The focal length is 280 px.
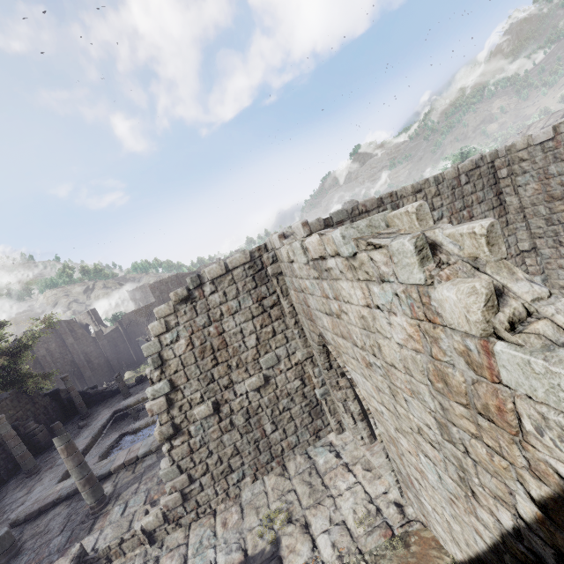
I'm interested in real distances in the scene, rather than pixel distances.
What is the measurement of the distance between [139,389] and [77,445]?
7.64 m

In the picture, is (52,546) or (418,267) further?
(52,546)

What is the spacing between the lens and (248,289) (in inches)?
347

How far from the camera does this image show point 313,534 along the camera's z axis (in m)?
6.84

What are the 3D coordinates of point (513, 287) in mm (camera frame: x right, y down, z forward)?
(1852, 46, 2258)

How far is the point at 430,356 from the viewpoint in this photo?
300cm

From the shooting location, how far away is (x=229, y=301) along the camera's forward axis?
8711mm

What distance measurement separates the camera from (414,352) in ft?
10.7

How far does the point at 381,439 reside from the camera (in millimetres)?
6336

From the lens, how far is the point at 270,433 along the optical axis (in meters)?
9.27

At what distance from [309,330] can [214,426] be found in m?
4.37

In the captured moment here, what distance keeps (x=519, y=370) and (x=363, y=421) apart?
23.8 feet

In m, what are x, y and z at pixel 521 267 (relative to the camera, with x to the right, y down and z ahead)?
(9.43, -0.57, 11.12)

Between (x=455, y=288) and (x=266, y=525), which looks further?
(x=266, y=525)

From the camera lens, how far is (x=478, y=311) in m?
2.09

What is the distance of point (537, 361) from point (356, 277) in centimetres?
231

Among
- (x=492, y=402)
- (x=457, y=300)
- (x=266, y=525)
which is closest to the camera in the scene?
(x=457, y=300)

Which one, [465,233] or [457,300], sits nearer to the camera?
[457,300]

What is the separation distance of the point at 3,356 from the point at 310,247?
26.3m

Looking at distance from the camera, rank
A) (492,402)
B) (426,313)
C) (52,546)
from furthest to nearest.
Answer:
(52,546)
(426,313)
(492,402)

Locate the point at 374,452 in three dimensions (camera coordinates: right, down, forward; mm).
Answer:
(2668, 4894, 8094)

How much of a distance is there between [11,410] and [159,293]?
37383mm

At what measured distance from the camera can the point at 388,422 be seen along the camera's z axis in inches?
210
